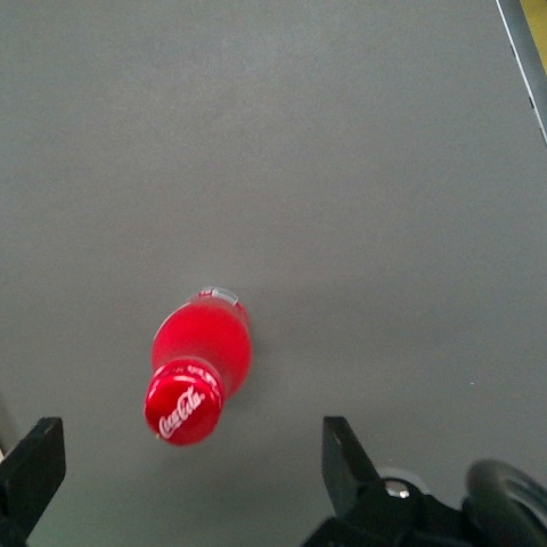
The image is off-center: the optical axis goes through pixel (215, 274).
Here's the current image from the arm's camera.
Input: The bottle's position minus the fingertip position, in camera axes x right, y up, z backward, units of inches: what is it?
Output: (0.2, 0.9, -1.3)
